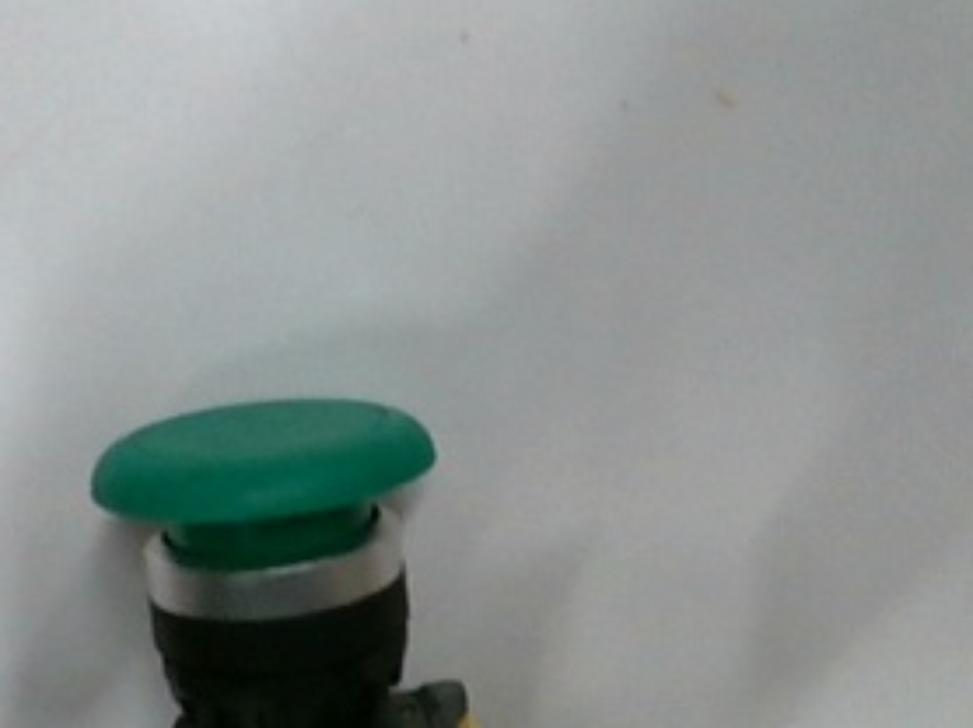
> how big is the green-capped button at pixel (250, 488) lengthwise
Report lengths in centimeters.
3.8 centimeters
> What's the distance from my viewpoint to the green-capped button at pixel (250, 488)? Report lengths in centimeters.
14.6 centimeters
